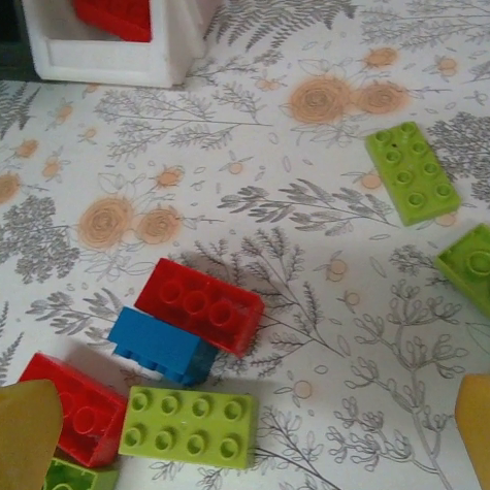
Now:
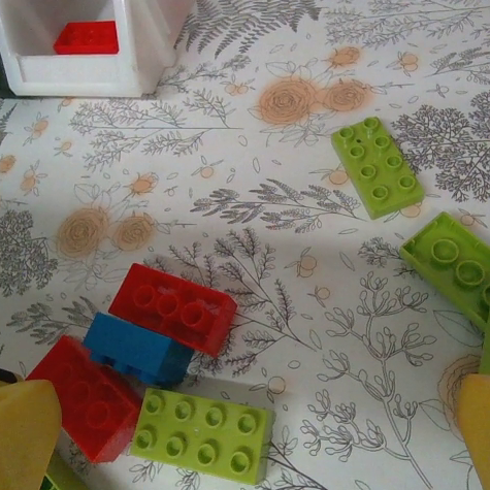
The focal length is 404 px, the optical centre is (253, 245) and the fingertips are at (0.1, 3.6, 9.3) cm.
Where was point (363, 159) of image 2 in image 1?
[398, 164]
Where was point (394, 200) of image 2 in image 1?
[430, 208]
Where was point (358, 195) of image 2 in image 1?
[391, 200]
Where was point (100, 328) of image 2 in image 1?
[125, 322]
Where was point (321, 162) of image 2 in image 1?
[353, 165]
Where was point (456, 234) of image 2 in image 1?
out of view
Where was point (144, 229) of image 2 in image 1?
[170, 223]
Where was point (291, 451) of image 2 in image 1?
[316, 457]
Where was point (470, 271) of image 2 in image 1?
out of view
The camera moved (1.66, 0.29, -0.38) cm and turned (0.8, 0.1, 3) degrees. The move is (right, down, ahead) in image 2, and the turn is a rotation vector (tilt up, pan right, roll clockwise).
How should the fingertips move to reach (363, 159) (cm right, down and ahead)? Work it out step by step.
In image 1: (398, 164)
Lens distortion: small
Without the rotation = (398, 164) rotated by (-0.8, -0.1, -3) degrees = (393, 162)
Shift in x = 393 - 363 = 30 px
Pixels from centre = 393 - 253 = 140 px
Depth = (focal length · move right - pixels from centre · move ahead) / shift = (404 · 1.66 - 140 · (-0.38)) / 30 = (670.64 - (-53.2)) / 30 = 723.84 / 30 = 24.1 cm
Right of the camera = (x - centre x) · depth / focal length = (363 - 253) · 24.1 / 404 = 6.6 cm
Down from the camera = (y - centre y) · depth / focal length = (159 - 245) · 24.1 / 404 = -5.1 cm
From the fingertips = (right, down, depth) - fingertips = (6.6, -5.1, 24.1) - (0.1, 3.6, 9.3) = (6.5, -8.7, 14.8) cm
Would the fingertips close on that exact spot? no
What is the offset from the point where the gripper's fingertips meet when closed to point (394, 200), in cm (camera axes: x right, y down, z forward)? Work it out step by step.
In image 1: (430, 208)
Lens distortion: small
Without the rotation = (430, 208) rotated by (-0.8, -0.1, -3) degrees = (427, 205)
Shift in x = 427 - 394 = 33 px
Pixels from centre = 427 - 253 = 174 px
Depth = (focal length · move right - pixels from centre · move ahead) / shift = (404 · 1.66 - 174 · (-0.38)) / 33 = (670.64 - (-66.12)) / 33 = 736.76 / 33 = 22.3 cm
Right of the camera = (x - centre x) · depth / focal length = (394 - 253) · 22.3 / 404 = 7.8 cm
Down from the camera = (y - centre y) · depth / focal length = (200 - 245) · 22.3 / 404 = -2.5 cm
From the fingertips = (right, down, depth) - fingertips = (7.8, -2.5, 22.3) - (0.1, 3.6, 9.3) = (7.7, -6.1, 13.0) cm
Would the fingertips close on that exact spot? no
